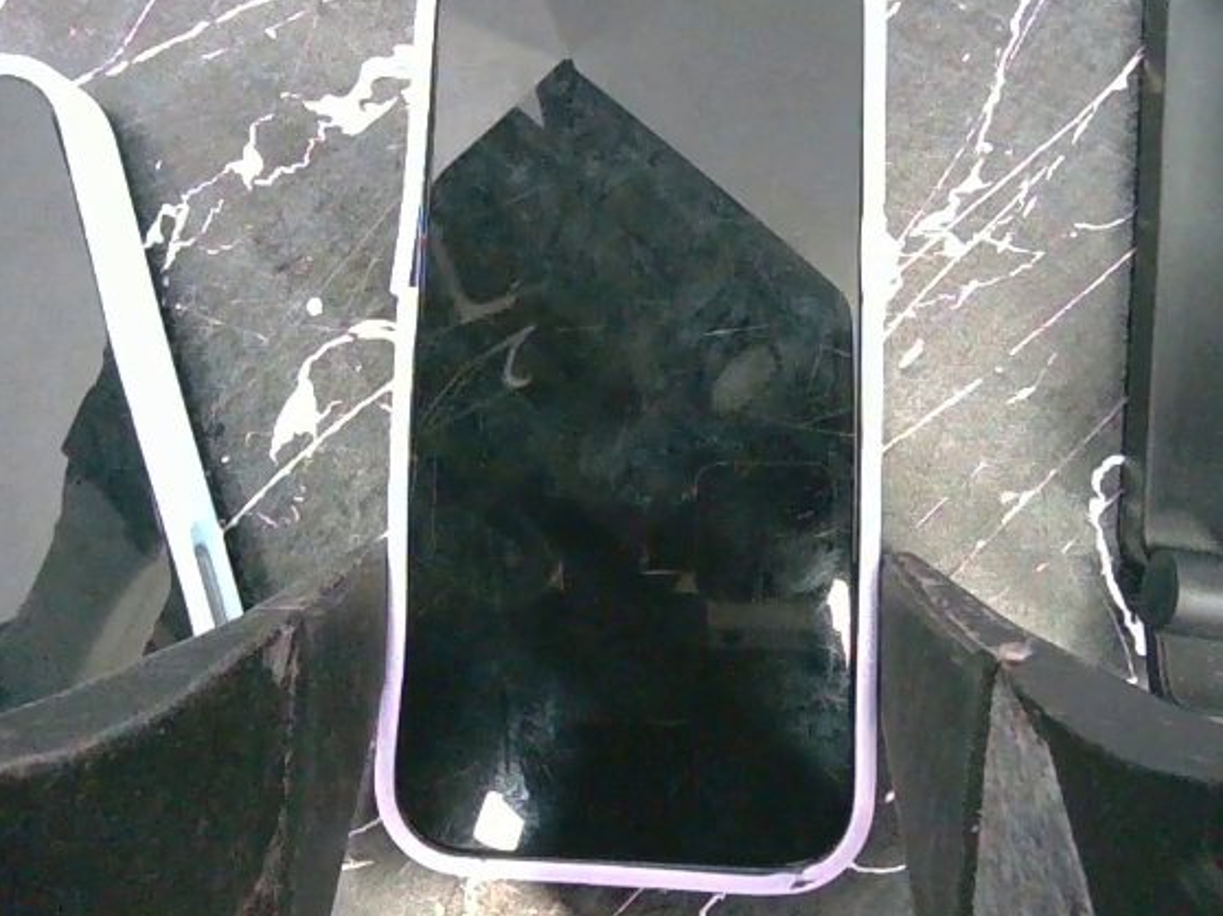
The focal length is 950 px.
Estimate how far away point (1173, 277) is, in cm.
14.8
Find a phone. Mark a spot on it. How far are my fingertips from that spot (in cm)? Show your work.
Where the fingertips would meet: at (633, 571), depth ≈ 14.9 cm
Phone: at (625, 713), depth ≈ 14.2 cm
Ahead = object depth - fingertip depth = 14.2 - 14.9 = -0.7 cm
Right of the fingertips ≈ -0.1 cm
Down from the fingertips ≈ 2.0 cm
Total distance = √(ahead² + right² + down²) = √((-0.7)² + (-0.1)² + 2.0²) = 2.1 cm
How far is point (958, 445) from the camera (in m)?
0.155
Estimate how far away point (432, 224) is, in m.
0.151
